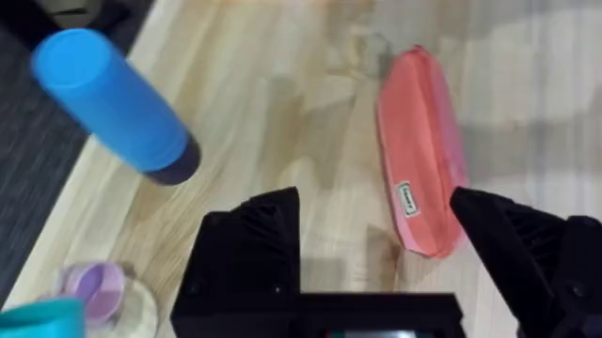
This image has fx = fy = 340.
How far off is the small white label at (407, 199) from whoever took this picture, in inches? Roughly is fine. 14 inches
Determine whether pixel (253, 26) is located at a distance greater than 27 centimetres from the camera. yes
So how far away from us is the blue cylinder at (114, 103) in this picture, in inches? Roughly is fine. 10 inches
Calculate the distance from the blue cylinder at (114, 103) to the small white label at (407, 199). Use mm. 288 millimetres
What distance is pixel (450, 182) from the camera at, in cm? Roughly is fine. 32 centimetres
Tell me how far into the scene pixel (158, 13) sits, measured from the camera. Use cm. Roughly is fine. 50 centimetres
